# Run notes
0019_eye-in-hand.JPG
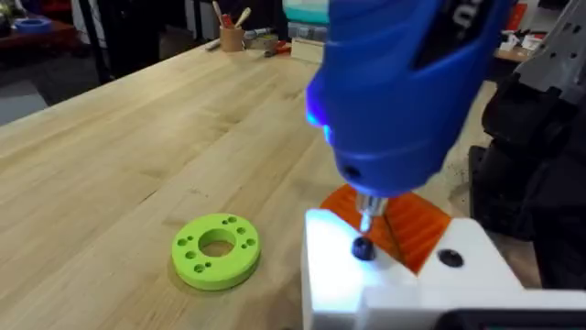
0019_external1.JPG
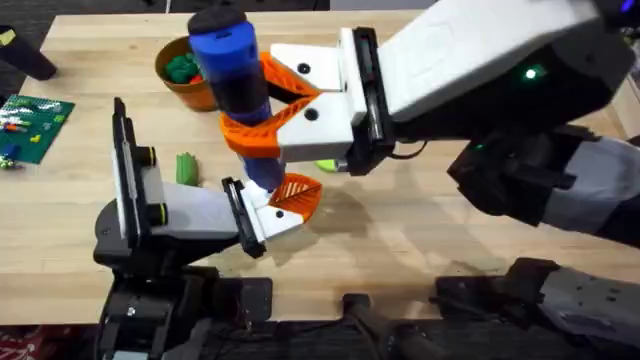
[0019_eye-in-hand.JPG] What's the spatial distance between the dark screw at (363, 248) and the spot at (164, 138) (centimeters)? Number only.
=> 47.5
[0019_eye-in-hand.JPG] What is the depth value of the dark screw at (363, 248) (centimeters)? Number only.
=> 9.4
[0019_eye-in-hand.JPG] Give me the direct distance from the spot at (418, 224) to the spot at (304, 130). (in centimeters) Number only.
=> 44.9
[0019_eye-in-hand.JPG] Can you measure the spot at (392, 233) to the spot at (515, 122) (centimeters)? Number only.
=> 32.3
